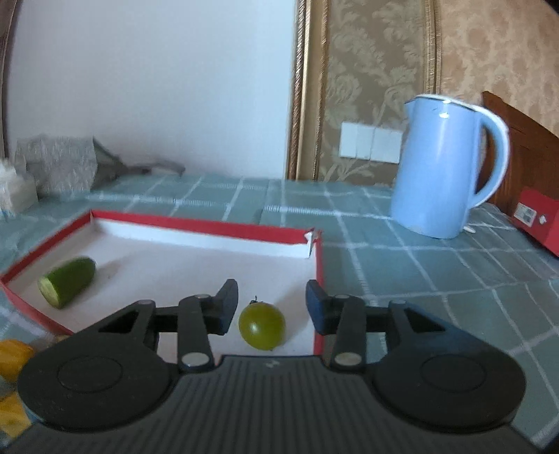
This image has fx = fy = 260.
Question: How far is the spot at pixel x=340, y=162 from where the picture was taken? Write numbers in words.
Answer: sixty-four centimetres

Question: What's the distance to the red tray located at x=206, y=226 from the camera position? Write numbers in words.
Answer: thirty centimetres

Question: How far away does the green tomato located at x=261, y=326 sit from the point where this was shot? Write numbers in words.
Answer: sixteen centimetres

Question: Estimate the true distance between the green tomato located at x=261, y=326 and the red tray located at x=206, y=226. Write numbers in words.
Answer: seventeen centimetres

Question: From this vantage point, how far off is the spot at pixel x=318, y=54? Write numbers in words.
Answer: fifty-three centimetres

Question: Taking depth into account, what's the distance between the spot at pixel x=340, y=162 and the spot at pixel x=378, y=262? Write numbers in words.
Answer: forty centimetres

